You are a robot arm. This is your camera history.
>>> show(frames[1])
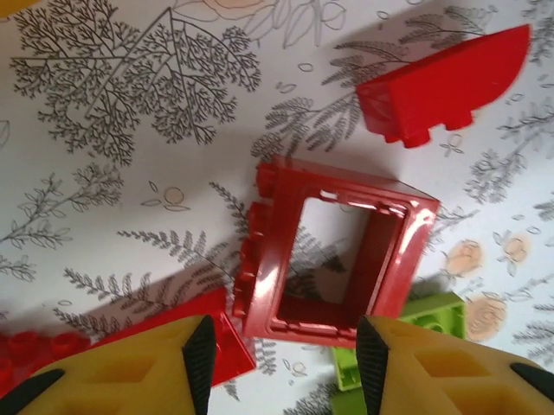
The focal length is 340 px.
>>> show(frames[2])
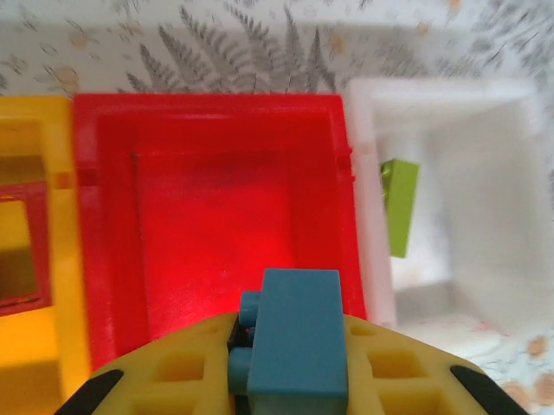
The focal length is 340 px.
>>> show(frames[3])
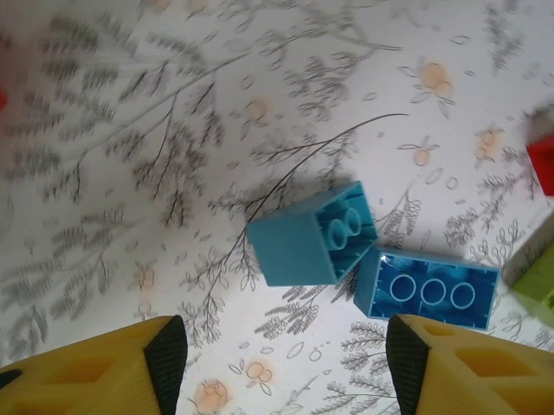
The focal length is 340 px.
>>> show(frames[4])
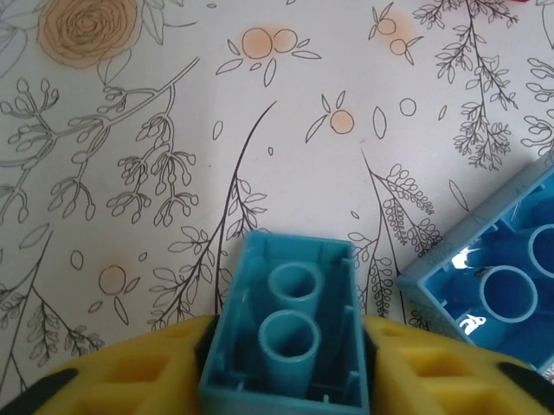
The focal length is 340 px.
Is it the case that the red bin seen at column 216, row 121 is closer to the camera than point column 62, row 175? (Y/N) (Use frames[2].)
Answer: N.
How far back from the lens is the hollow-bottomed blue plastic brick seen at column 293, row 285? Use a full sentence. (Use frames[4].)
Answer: From the lens, the hollow-bottomed blue plastic brick seen at column 293, row 285 is about 9.0 cm away.
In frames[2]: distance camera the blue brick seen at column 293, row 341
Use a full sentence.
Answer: The distance from the camera to the blue brick seen at column 293, row 341 is 6.9 cm.
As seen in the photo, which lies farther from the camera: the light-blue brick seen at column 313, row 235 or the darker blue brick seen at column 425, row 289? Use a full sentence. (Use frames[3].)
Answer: Between the light-blue brick seen at column 313, row 235 and the darker blue brick seen at column 425, row 289, the greater distance from the camera belongs to the darker blue brick.
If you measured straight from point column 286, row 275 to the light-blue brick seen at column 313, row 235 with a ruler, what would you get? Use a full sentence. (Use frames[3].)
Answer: distance from point column 286, row 275 to the light-blue brick seen at column 313, row 235 is roughly 2.7 cm
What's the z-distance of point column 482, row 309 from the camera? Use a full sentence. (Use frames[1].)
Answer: The distance between the lens and point column 482, row 309 is 17.1 cm.
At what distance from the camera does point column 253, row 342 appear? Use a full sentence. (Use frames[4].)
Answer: Relative to the camera, point column 253, row 342 sits at a depth of 8.5 cm.
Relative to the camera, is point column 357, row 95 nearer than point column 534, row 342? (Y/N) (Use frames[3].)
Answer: Y.
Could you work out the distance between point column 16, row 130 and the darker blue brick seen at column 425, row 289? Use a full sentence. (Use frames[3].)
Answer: The direct distance between point column 16, row 130 and the darker blue brick seen at column 425, row 289 works out to 20.2 cm.
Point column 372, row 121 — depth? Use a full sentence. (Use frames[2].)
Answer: Judging by eye, point column 372, row 121 is 16.7 cm from the camera.
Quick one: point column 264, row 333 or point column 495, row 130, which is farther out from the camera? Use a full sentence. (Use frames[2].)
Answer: Of point column 495, row 130 and point column 264, row 333, the one farther from the camera is point column 495, row 130.
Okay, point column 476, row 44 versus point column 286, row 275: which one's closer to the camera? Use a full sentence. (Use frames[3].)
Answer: Between point column 286, row 275 and point column 476, row 44, the nearer to the camera turns out to be point column 286, row 275.
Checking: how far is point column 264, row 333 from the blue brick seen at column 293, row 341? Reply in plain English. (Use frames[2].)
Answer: Straight-line distance, point column 264, row 333 to the blue brick seen at column 293, row 341: 0.6 cm.
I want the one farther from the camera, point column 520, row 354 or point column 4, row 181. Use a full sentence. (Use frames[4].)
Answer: Between point column 520, row 354 and point column 4, row 181, the greater distance from the camera belongs to point column 4, row 181.
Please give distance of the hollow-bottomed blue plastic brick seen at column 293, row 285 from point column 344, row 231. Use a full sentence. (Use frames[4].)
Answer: The hollow-bottomed blue plastic brick seen at column 293, row 285 and point column 344, row 231 sit about 2.6 cm from each other.
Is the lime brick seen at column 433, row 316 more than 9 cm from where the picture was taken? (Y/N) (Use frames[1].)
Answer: Y.
